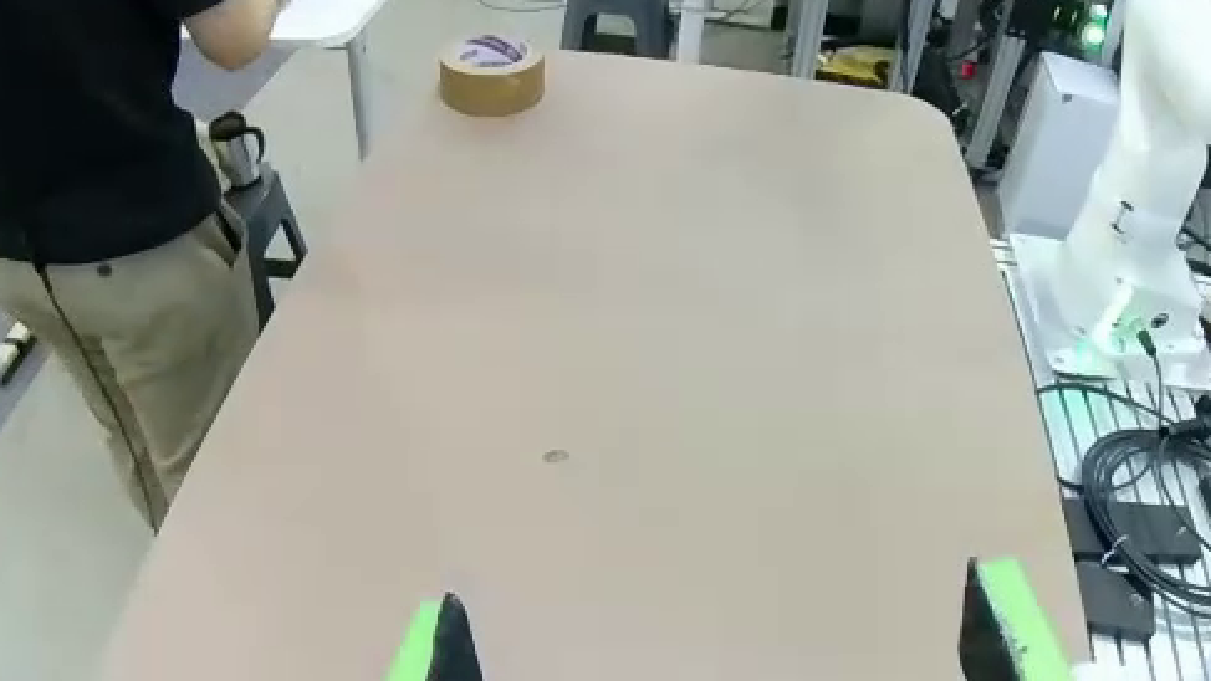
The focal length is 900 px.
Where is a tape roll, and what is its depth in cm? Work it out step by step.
Location: (493, 78)
Opposite edges: (441, 75), (543, 75)
Apparent span = 543 - 441 = 102 px
Actual span ≈ 10.5 cm
Depth = focal length × actual span / apparent span = 900 × 10.5 / 102 = 92.6 cm
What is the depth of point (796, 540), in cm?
55.5
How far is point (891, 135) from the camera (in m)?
0.934
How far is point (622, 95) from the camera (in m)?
0.944
